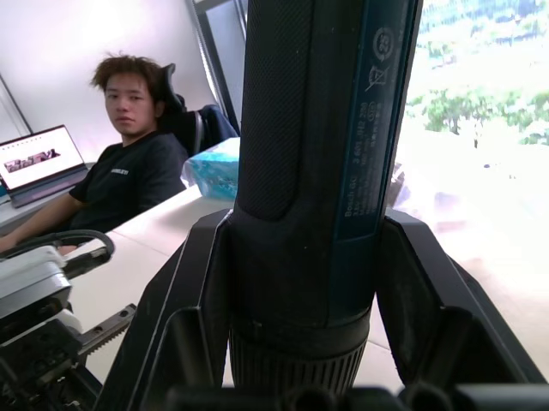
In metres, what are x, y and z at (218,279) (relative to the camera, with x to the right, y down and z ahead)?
(-0.012, 0.016, 0.069)

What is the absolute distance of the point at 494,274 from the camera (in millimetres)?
338

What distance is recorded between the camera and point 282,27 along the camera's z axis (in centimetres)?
6.2

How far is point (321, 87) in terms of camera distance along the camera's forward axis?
0.061 metres

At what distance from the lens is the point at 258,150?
70mm

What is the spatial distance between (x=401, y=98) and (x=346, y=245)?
31 millimetres

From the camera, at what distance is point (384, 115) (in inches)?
2.53

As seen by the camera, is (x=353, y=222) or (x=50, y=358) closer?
(x=353, y=222)

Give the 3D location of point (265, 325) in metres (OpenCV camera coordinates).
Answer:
(-0.002, 0.029, 0.079)

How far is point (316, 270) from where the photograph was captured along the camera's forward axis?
0.072m

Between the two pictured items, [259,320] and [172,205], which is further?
[172,205]

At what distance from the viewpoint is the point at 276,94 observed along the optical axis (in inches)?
2.55

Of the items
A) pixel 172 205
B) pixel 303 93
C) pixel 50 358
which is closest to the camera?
pixel 303 93

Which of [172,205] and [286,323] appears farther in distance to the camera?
[172,205]

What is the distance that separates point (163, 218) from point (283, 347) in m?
0.714

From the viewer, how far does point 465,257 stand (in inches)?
14.50

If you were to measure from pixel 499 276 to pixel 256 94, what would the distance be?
36.4 cm

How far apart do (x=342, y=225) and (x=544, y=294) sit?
0.336 m

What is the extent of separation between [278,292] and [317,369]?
0.022 metres

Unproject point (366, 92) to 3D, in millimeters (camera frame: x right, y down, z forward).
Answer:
(17, -20, 62)

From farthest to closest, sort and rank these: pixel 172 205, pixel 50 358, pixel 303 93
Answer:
pixel 172 205 > pixel 50 358 > pixel 303 93

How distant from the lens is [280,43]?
63 mm
